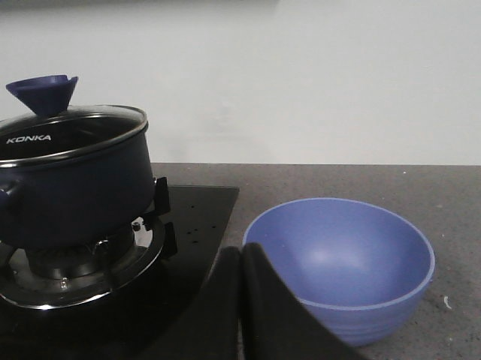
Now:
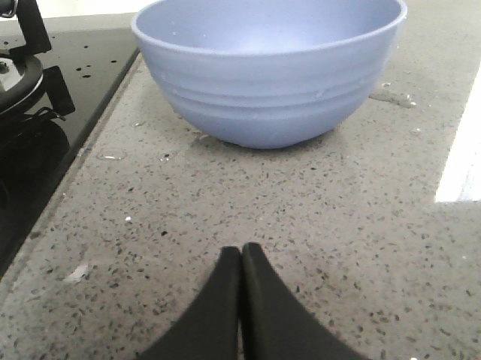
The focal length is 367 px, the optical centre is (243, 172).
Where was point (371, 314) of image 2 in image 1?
out of view
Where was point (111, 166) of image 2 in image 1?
hidden
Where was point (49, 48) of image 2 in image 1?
[169, 210]
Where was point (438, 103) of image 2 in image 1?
[470, 311]
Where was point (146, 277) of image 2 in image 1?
out of view
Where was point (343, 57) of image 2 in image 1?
[385, 312]
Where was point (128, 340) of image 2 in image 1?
out of view
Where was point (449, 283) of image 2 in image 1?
out of view
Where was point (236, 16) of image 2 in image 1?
[310, 218]
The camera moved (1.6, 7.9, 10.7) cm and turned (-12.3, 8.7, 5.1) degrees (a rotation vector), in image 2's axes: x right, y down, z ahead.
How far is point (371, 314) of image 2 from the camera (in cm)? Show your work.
In image 1: out of view, so can't triangulate
Estimated depth: about 13.6 cm
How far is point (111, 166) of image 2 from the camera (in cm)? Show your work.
In image 1: hidden, so can't triangulate
Estimated depth: about 22.2 cm
